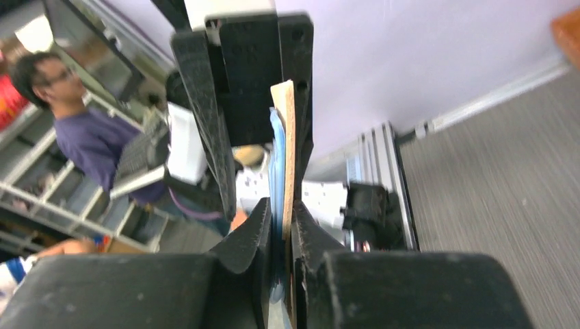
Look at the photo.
**How far is the surface at (47, 291) located from the surface at (368, 293)? Reply in plain English.**
It's about 34 mm.

**I'd like to know which is nearer the camera: the surface at (248, 135) or the surface at (559, 225). Reply in plain English.**
The surface at (248, 135) is nearer.

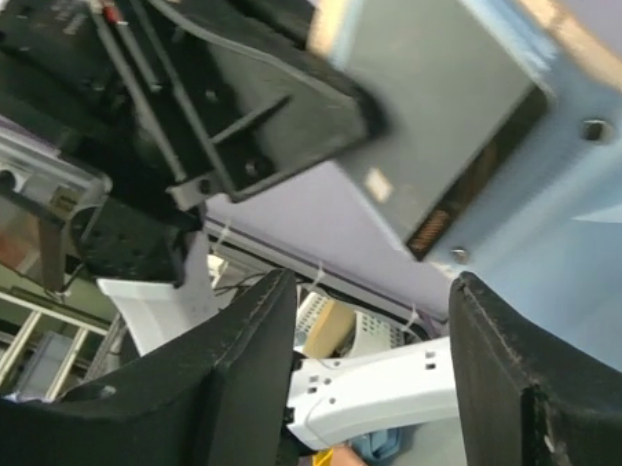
**How far is the surface at (186, 79) located from the surface at (372, 25)? Reply in plain English.**
It's about 88 mm.

**I'd like to know which is nearer the camera: the surface at (526, 397) or the surface at (504, 278). Reply in plain English.**
The surface at (526, 397) is nearer.

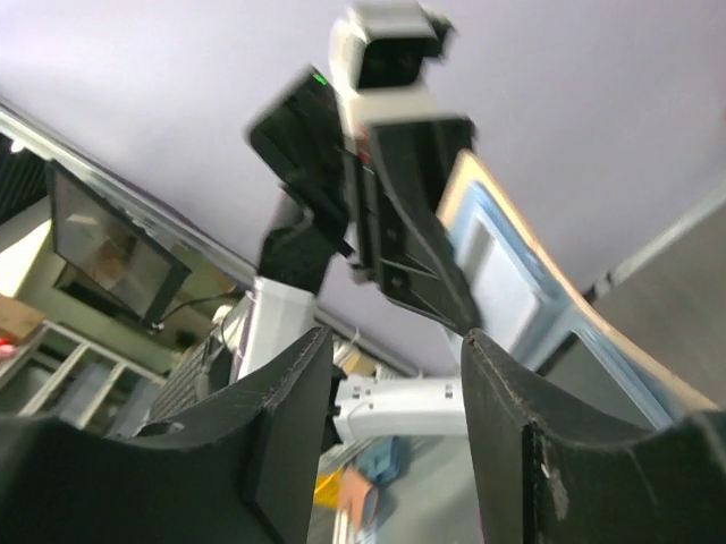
**How far is the surface at (70, 379) located from the surface at (632, 52)? Reply in plain English.**
It's about 4238 mm.

**I'd like to know which is nearer the camera: the surface at (183, 221) or the surface at (70, 379). Reply in plain English.**
The surface at (183, 221) is nearer.

